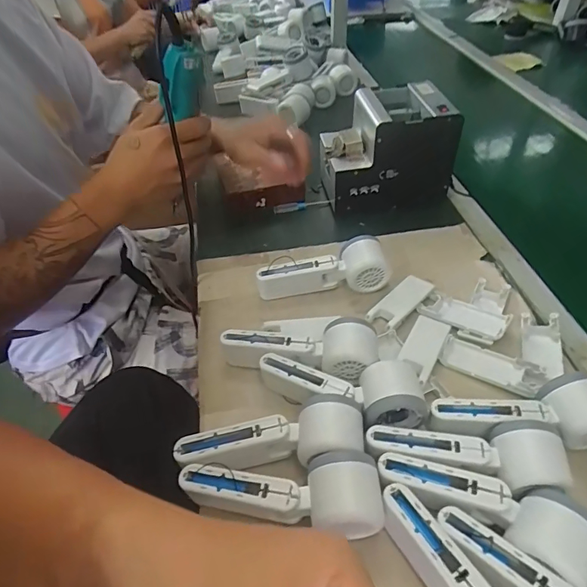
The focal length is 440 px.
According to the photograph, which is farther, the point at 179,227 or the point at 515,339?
the point at 179,227

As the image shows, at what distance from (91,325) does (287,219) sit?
35.0 centimetres

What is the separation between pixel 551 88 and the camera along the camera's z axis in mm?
1428

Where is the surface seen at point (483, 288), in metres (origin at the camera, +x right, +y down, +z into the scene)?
(0.243, -0.007, 0.566)

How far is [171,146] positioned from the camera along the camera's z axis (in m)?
0.495

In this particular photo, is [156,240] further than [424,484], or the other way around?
[156,240]

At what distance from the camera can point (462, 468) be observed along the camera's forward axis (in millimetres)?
369

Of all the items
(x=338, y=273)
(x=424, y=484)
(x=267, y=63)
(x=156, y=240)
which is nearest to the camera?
(x=424, y=484)

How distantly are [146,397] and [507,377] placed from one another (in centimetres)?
42.0

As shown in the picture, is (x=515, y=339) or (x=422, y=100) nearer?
(x=515, y=339)

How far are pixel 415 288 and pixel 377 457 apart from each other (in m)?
0.247

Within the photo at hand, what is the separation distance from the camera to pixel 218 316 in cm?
55.7

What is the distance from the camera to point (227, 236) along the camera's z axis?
783 millimetres

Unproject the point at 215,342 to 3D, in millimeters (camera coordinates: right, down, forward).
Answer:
(-93, 58, 523)

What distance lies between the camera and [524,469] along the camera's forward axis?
14.22 inches

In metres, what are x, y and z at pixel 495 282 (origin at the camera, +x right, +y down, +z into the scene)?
(0.260, -0.014, 0.570)

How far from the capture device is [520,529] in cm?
33.7

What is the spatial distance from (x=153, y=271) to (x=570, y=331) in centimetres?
66.2

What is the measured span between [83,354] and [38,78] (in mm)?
389

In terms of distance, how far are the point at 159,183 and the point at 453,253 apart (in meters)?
0.401

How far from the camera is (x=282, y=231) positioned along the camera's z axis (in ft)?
2.384

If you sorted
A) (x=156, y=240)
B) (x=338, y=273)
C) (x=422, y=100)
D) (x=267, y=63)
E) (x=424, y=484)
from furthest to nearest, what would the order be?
(x=267, y=63), (x=156, y=240), (x=422, y=100), (x=338, y=273), (x=424, y=484)

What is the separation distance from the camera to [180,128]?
1.656ft
